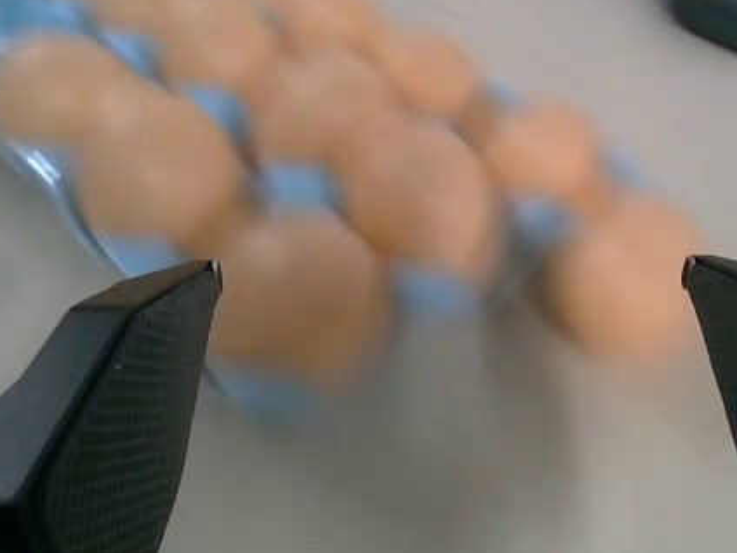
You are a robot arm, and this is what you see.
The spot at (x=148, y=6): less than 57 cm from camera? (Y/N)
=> Y
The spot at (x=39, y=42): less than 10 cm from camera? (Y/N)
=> N
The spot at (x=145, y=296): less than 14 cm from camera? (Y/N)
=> Y
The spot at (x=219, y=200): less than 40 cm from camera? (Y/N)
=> Y
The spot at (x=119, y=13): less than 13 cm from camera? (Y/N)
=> N
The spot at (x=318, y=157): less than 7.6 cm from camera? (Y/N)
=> N
